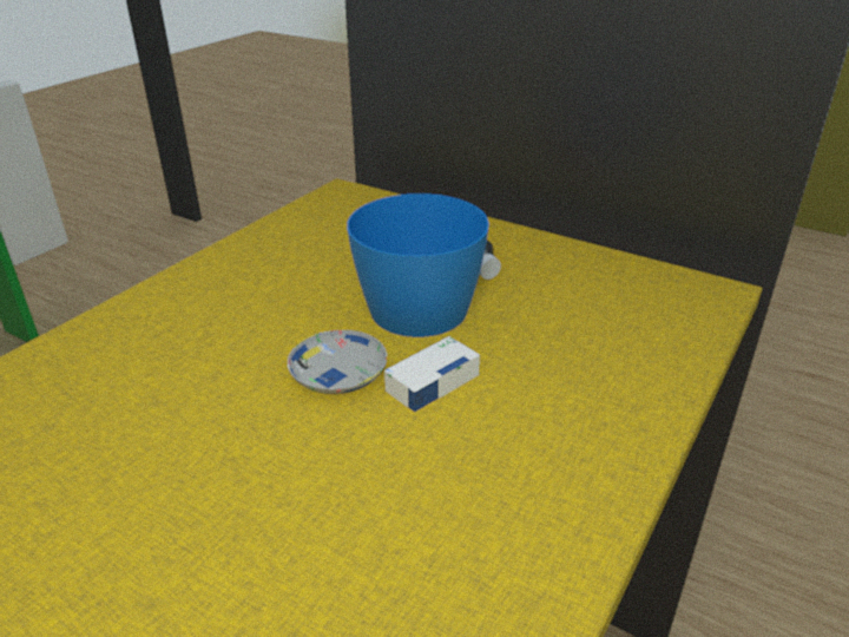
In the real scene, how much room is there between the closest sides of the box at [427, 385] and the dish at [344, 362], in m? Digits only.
0.009
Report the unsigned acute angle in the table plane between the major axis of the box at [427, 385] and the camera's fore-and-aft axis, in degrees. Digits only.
48
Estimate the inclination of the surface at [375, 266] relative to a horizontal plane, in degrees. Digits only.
84
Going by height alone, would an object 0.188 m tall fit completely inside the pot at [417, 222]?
no
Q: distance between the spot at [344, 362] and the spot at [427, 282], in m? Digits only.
0.129
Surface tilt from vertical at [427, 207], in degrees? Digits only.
5
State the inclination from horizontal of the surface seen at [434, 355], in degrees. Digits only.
0
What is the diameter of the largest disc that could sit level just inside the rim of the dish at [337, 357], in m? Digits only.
0.106
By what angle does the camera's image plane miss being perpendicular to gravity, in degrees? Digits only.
57
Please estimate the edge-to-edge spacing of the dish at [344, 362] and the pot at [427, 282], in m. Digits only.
0.035
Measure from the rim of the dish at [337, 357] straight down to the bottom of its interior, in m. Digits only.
0.016
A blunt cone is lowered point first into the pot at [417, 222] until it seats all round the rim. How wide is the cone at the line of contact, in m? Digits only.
0.162
